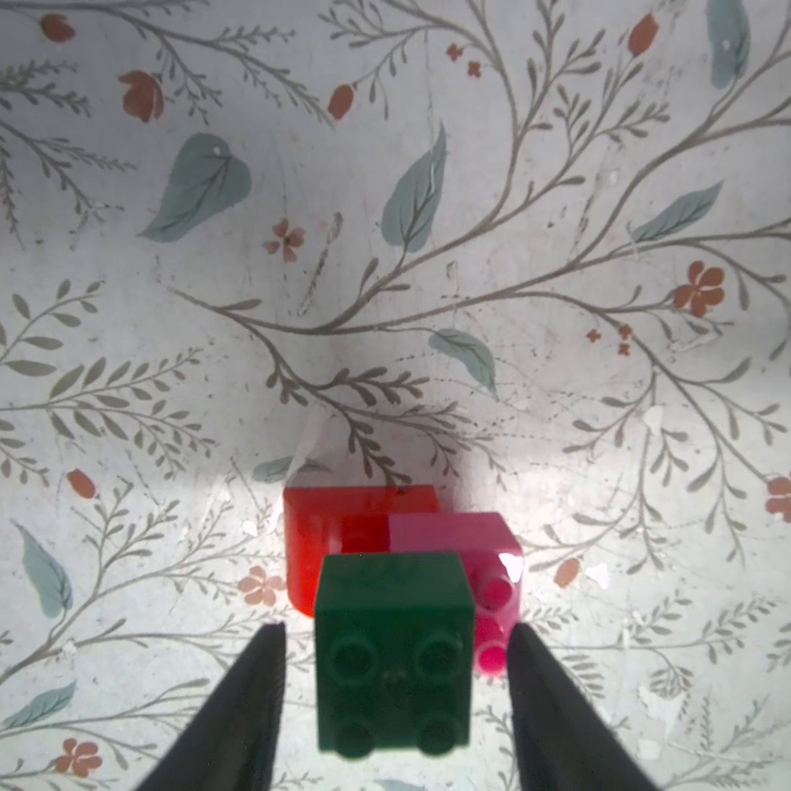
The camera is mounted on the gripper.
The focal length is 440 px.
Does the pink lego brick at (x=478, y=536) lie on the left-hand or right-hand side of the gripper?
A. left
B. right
B
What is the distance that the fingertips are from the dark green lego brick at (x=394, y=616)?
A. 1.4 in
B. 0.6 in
B
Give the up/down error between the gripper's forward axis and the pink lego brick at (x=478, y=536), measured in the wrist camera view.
up by 0.4 in
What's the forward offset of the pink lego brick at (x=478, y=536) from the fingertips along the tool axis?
0.8 in
